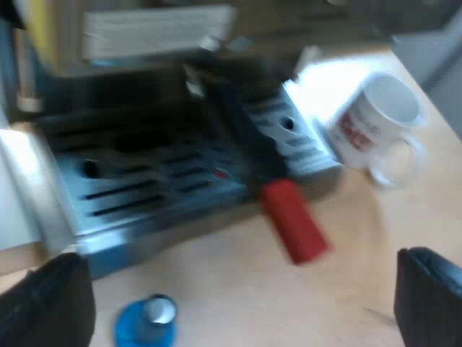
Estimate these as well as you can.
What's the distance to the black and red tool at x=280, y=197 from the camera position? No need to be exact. approximately 25 cm
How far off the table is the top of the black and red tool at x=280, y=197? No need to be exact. approximately 20 cm
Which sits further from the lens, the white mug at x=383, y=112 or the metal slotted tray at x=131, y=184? the white mug
